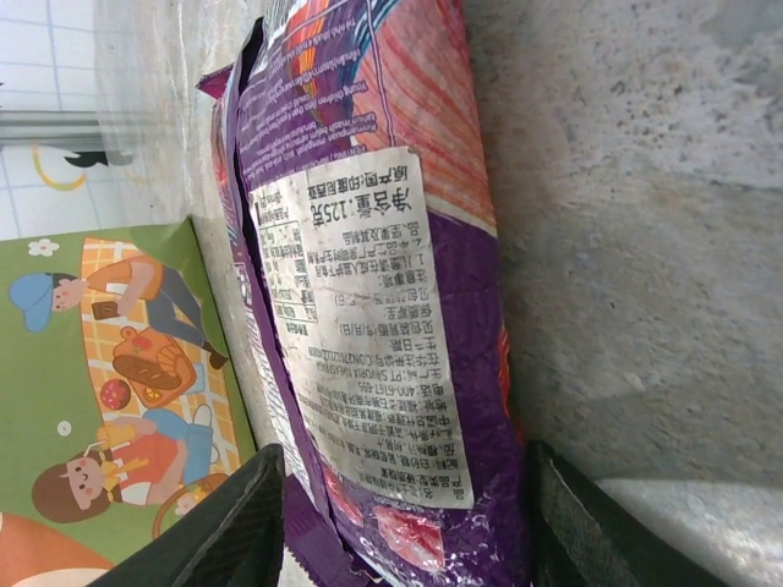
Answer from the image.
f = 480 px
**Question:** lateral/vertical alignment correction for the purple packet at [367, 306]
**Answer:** left: 0.3 inches, up: 1.4 inches

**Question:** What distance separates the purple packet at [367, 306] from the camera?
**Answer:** about 3.2 inches

